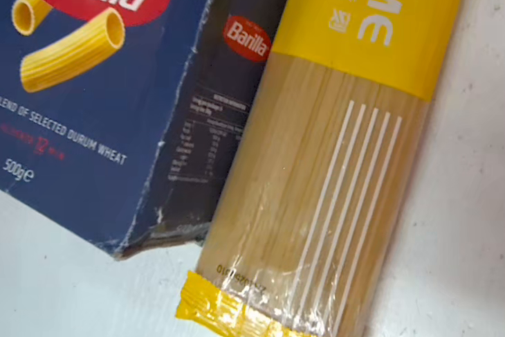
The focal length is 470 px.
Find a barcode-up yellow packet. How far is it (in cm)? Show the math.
Location: (281, 286)
Edge pixels: (278, 32), (437, 79)
Apparent size = sqrt((437 - 278)^2 + (79 - 32)^2) = 166 px
Actual size: about 7.7 cm
Depth = focal length * actual size / apparent size = 470 * 7.7 / 166 = 21.8 cm
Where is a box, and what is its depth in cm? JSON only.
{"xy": [115, 47], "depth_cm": 20.4}
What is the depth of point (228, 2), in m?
0.20
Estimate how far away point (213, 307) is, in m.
0.21
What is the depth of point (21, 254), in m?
0.30
